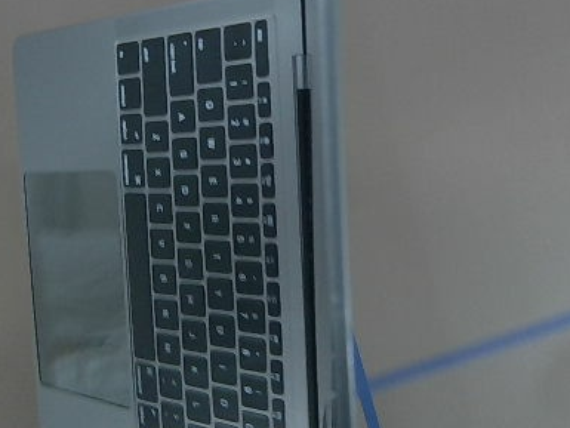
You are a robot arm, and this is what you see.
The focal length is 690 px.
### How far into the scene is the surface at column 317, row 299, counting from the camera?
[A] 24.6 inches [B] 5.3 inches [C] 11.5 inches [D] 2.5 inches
[C]

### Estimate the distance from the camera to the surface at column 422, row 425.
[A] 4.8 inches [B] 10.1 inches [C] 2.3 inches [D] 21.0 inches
[D]

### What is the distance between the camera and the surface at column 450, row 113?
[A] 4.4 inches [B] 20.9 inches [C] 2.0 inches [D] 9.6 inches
[B]

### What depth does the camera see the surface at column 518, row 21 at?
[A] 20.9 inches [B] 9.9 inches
[A]

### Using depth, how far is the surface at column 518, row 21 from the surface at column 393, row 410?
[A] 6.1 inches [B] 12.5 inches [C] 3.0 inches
[B]

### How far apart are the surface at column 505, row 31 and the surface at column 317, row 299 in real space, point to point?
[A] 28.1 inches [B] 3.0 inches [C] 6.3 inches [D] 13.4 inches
[D]

